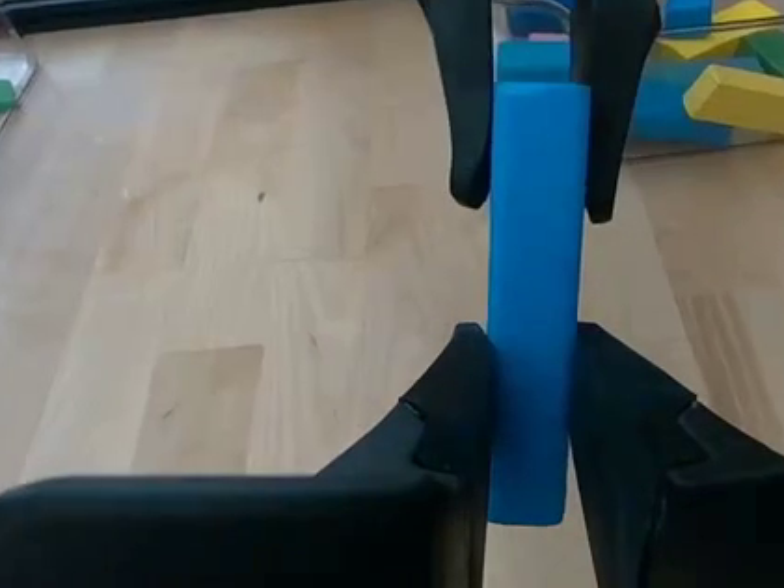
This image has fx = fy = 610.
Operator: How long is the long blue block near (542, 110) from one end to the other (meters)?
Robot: 0.075 meters
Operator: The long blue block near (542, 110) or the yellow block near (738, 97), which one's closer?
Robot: The long blue block
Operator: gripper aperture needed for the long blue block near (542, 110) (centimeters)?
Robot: 1.4 centimeters
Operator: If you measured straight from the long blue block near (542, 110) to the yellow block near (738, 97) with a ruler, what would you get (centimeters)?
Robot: 25.0 centimeters
